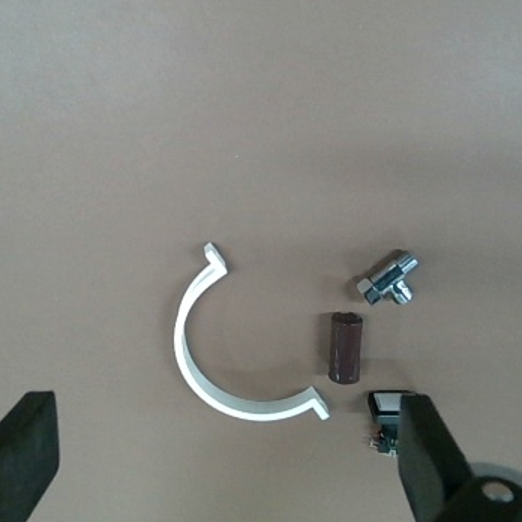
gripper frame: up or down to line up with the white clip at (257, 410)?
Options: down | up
down
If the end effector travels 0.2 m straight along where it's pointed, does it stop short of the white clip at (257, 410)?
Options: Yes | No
Yes
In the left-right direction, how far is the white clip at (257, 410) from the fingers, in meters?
Right: 0.003 m.
